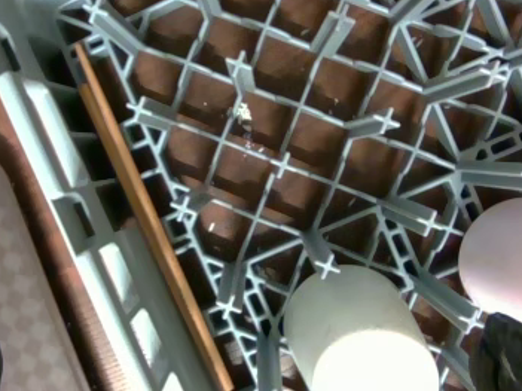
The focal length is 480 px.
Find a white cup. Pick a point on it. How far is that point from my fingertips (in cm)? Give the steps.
Where the fingertips would meet: at (228, 360), depth ≈ 9.5 cm
White cup: at (368, 366), depth ≈ 22.0 cm
Forward = object depth - fingertip depth = 22.0 - 9.5 = 12.5 cm
Right of the fingertips ≈ 6.4 cm
Down from the fingertips ≈ 4.9 cm
Straight-line distance = √(forward² + right² + down²) = √(12.5² + 6.4² + 4.9²) = 14.9 cm
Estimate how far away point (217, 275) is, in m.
0.316
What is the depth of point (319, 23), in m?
0.316
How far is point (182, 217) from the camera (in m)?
0.313
